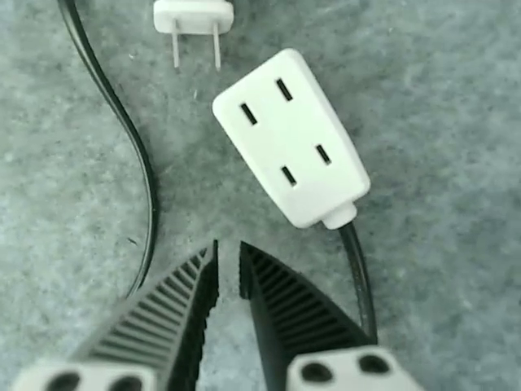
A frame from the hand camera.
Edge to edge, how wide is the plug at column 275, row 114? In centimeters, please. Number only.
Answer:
2.9
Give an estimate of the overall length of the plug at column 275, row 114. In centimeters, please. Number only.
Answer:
5.3
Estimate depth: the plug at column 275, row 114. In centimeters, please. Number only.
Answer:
10.4
